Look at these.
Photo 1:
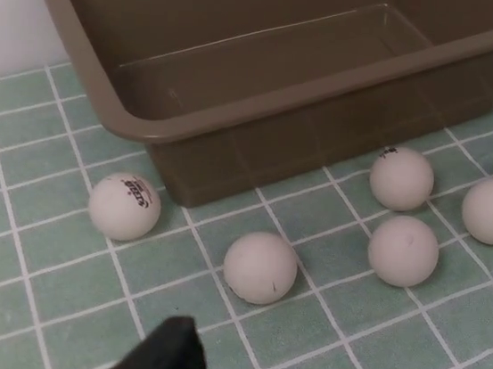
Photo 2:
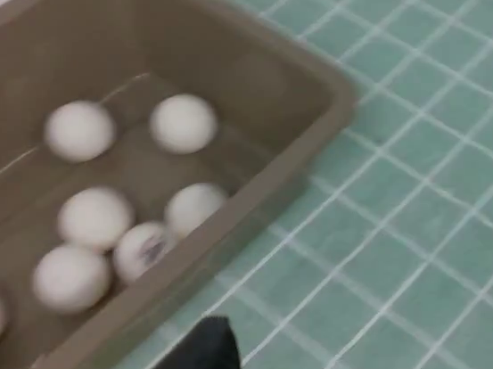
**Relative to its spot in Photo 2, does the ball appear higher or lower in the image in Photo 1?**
lower

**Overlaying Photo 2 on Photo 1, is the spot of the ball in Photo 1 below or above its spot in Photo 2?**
below

